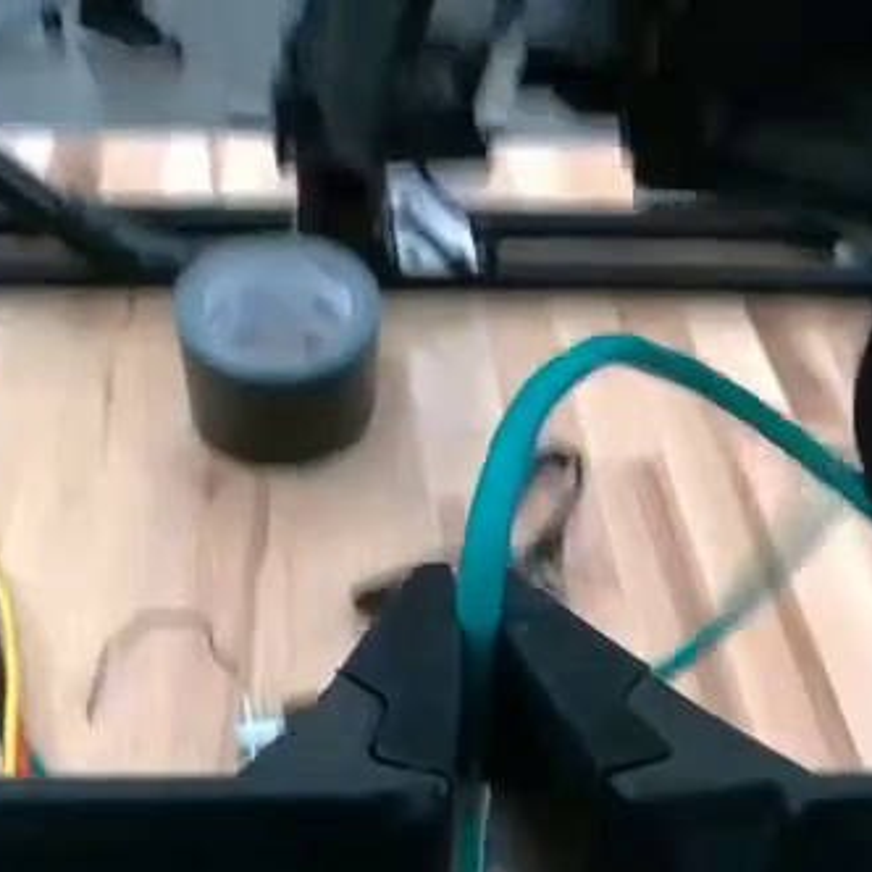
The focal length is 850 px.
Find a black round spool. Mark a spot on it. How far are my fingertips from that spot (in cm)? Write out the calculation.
Where the fingertips would meet: pixel (460, 610), depth ≈ 10.9 cm
Black round spool: pixel (279, 292), depth ≈ 44.0 cm
Forward = object depth - fingertip depth = 44.0 - 10.9 = 33.1 cm
Right of the fingertips ≈ -6.2 cm
Down from the fingertips ≈ -10.8 cm
Total distance = √(forward² + right² + down²) = √(33.1² + (-6.2)² + (-10.8)²) = 35.4 cm
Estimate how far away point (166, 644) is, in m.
0.391
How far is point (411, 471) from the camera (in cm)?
46.3
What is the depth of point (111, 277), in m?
0.535
